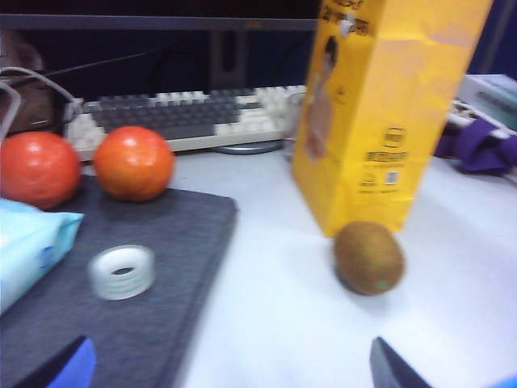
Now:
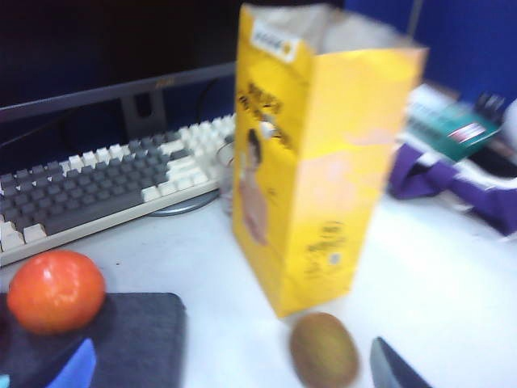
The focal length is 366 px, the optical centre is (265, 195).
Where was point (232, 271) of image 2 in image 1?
[286, 198]
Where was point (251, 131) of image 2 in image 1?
[329, 39]
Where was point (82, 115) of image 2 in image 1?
[176, 63]
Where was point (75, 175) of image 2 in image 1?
[161, 106]
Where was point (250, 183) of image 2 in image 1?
[319, 97]
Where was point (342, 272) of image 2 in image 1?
[397, 199]
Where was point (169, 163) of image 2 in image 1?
[242, 110]
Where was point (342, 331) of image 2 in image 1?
[391, 237]
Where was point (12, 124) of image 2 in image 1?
[119, 55]
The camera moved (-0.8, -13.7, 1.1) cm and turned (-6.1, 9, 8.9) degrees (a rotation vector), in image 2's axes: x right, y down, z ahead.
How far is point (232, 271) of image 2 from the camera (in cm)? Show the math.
In image 1: (286, 198)
Lens distortion: small
Corrected for the turn = (286, 198) rotated by (6.1, -9, -8.9) degrees = (226, 160)
Shift in y = 160 - 271 = -111 px
Pixels from centre = 160 - 195 = -35 px
Depth = (focal length * move down - pixels from centre * move ahead) / shift = (366 * (-13.7) - (-35) * 1.1) / (-111) = (-5014.2 - (-38.5)) / (-111) = -4975.7 / (-111) = 44.8 cm
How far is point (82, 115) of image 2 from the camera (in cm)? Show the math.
In image 1: (176, 63)
Lens distortion: small
Corrected for the turn = (176, 63) rotated by (6.1, -9, -8.9) degrees = (81, 30)
Shift in y = 30 - 115 = -85 px
Pixels from centre = 30 - 195 = -165 px
Depth = (focal length * move down - pixels from centre * move ahead) / shift = (366 * (-13.7) - (-165) * 1.1) / (-85) = (-5014.2 - (-181.5)) / (-85) = -4832.7 / (-85) = 56.9 cm
